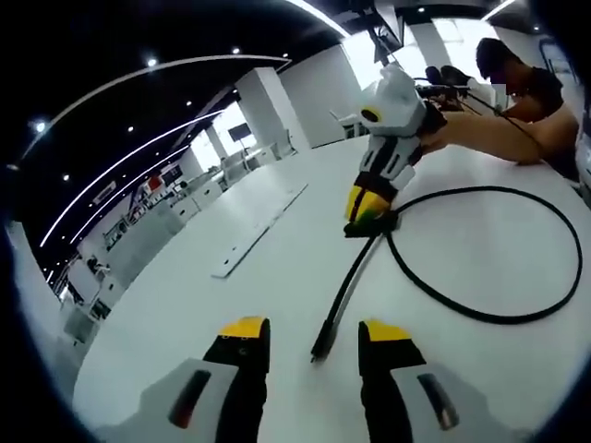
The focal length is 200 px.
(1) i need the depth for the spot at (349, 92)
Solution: 3.88 m
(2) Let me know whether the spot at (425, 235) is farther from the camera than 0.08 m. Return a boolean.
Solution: true
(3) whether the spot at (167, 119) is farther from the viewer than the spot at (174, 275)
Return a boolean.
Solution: true
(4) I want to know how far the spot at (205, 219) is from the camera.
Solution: 0.65 m
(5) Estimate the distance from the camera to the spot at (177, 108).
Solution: 3.17 m
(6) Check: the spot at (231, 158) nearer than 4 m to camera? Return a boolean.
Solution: true
